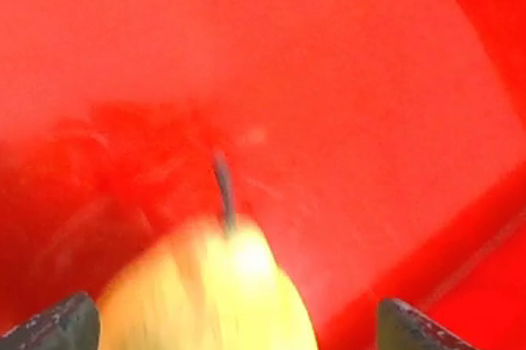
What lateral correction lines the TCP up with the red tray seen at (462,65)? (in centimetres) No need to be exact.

11 centimetres right or so.

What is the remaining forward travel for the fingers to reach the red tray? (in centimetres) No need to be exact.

19 centimetres along the approach axis.

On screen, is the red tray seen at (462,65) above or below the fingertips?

The red tray seen at (462,65) appears above the fingertips in the picture.

